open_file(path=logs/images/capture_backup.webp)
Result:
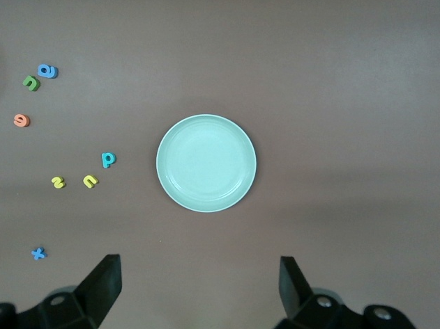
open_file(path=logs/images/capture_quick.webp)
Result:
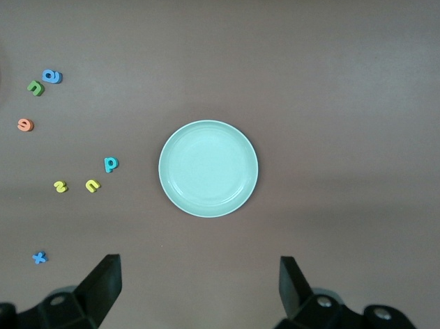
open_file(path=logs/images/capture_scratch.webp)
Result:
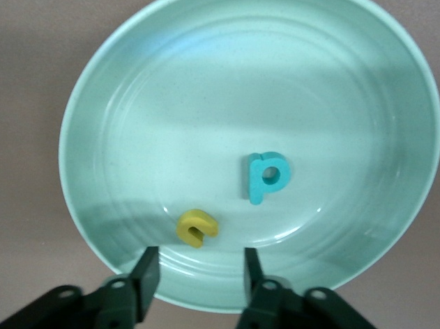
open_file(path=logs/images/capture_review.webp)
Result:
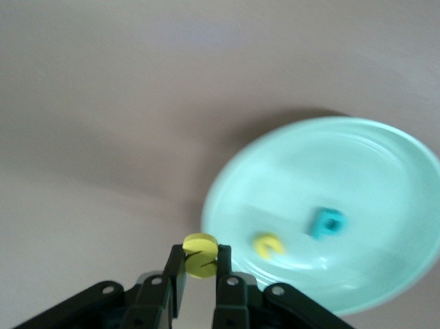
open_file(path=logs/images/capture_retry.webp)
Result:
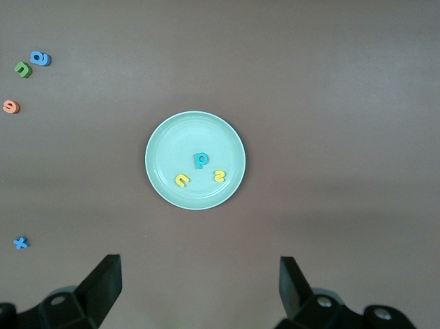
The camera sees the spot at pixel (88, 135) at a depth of 21.9 inches.
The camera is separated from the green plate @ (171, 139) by 21.4 inches.
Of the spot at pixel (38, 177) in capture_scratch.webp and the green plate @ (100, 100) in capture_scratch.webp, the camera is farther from the spot at pixel (38, 177) in capture_scratch.webp.
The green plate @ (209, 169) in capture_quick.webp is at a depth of 22.0 inches.
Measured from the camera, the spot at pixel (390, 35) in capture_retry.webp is 20.0 inches away.
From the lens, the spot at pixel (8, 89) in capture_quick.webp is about 21.7 inches away.
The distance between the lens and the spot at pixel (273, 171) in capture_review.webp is 8.8 inches.
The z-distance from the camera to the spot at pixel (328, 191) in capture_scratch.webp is 6.8 inches.
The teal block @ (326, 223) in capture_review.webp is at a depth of 9.5 inches.
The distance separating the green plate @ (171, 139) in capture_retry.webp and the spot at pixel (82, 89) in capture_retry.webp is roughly 8.1 inches.
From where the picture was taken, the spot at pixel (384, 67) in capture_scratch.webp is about 5.1 inches away.
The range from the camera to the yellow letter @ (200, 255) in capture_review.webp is 5.8 inches.
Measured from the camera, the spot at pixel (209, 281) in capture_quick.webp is 23.8 inches away.
